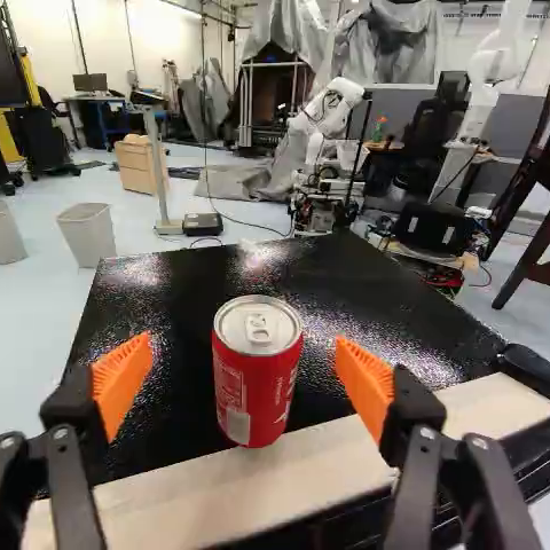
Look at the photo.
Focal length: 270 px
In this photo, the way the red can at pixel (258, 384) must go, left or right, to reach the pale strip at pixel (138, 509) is left.
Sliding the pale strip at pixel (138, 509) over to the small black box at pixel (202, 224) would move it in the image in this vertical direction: up.
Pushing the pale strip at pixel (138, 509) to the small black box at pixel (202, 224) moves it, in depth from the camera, farther
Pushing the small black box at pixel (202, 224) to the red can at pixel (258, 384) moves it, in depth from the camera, closer
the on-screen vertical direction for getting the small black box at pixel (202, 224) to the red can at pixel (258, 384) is down
